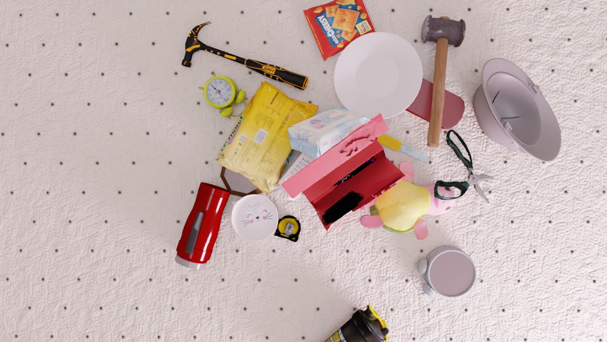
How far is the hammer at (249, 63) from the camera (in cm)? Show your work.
Edge pixels: (184, 52), (308, 77)
Real size parallel to the image plane ≈ 30.9 cm
Size in the image = √((308 - 184)² + (77 - 52)²) = 126 px
Focal length ≈ 440 px
Distance from the camera = focal length · real size / size in the image = 440 · 30.9 / 126 = 107.9 cm
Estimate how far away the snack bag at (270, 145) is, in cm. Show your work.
Edge pixels: (285, 94), (241, 175)
Real size parallel to the image plane ≈ 22.0 cm
Size in the image = √((285 - 241)² + (175 - 94)²) = 92 px
Distance from the camera = focal length · real size / size in the image = 440 · 22.0 / 92 = 105.2 cm
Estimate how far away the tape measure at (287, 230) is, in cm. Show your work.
Edge pixels: (277, 224), (300, 231)
Real size parallel to the image plane ≈ 5.9 cm
Size in the image = √((300 - 277)² + (231 - 224)²) = 24 px
Distance from the camera = focal length · real size / size in the image = 440 · 5.9 / 24 = 108.2 cm
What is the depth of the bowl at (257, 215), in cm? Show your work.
Edge pixels: (230, 218), (278, 218)
Real size parallel to the image plane ≈ 11.8 cm
Size in the image = 278 - 230 = 48 px
Distance from the camera = focal length · real size / size in the image = 440 · 11.8 / 48 = 108.2 cm
